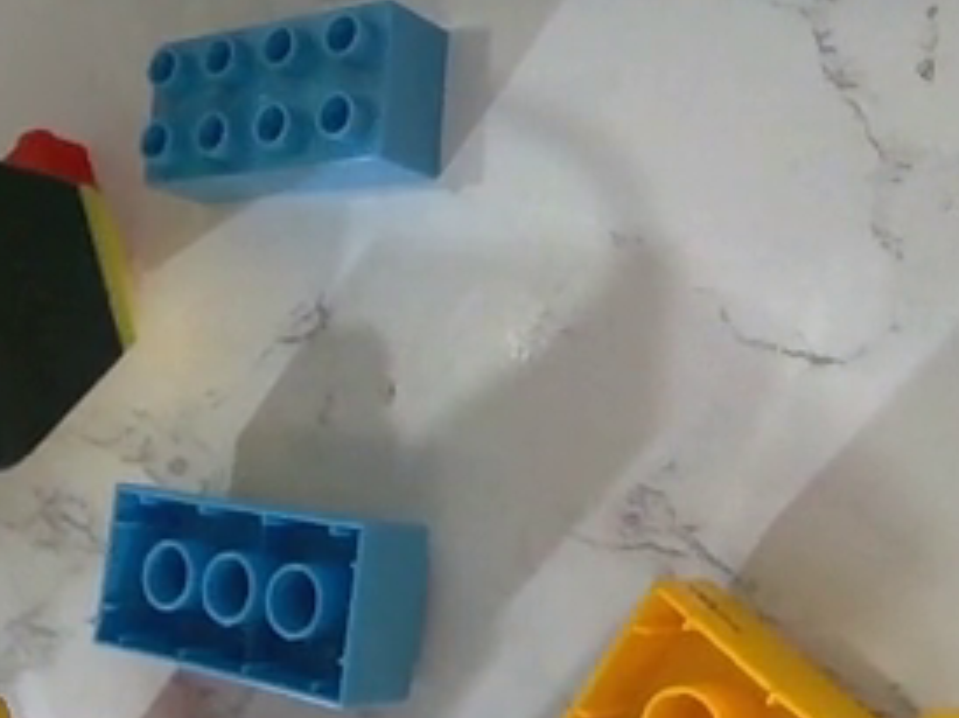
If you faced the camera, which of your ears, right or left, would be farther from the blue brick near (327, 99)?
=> left
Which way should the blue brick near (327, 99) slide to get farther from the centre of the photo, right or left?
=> left
